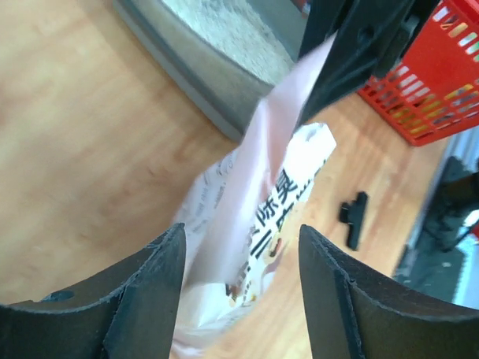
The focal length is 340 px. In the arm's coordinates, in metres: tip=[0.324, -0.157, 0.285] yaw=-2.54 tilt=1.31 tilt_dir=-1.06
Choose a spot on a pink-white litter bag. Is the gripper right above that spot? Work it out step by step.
Pink-white litter bag: at (246, 196)
Spot straight below the gripper: (163, 295)
Gap right in the picture ≈ 0.008 m
Gap up in the picture ≈ 0.025 m
Picture right, in the arm's axes = (cos(yaw), sin(yaw)) = (cos(-2.54), sin(-2.54)) = (-0.824, -0.566)
Picture up, in the arm's axes = (-sin(yaw), cos(yaw)) = (0.566, -0.824)
Move = gap right · picture right + gap up · picture up = 0.008 · (-0.824, -0.566) + 0.025 · (0.566, -0.824) = (0.008, -0.025) m
Goal = tip + move = (0.324, -0.157) + (0.008, -0.025) = (0.332, -0.182) m
Length of the move = √(0.008² + (-0.025)²) = 0.026 m
Lined up (within 0.02 m)? 0.026 ≥ 0.02, so no
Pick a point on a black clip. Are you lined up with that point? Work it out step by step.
Black clip: at (350, 216)
Spot straight below the gripper: (163, 295)
Gap right in the picture ≈ 0.271 m
Gap up in the picture ≈ 0.127 m
Picture right, in the arm's axes = (cos(yaw), sin(yaw)) = (cos(-2.54), sin(-2.54)) = (-0.824, -0.566)
Picture up, in the arm's axes = (-sin(yaw), cos(yaw)) = (0.566, -0.824)
Move = gap right · picture right + gap up · picture up = 0.271 · (-0.824, -0.566) + 0.127 · (0.566, -0.824) = (-0.151, -0.258) m
Goal = tip + move = (0.324, -0.157) + (-0.151, -0.258) = (0.173, -0.415) m
Length of the move = √((-0.151)² + (-0.258)²) = 0.299 m
Lined up (within 0.02 m)? 0.299 ≥ 0.02, so no
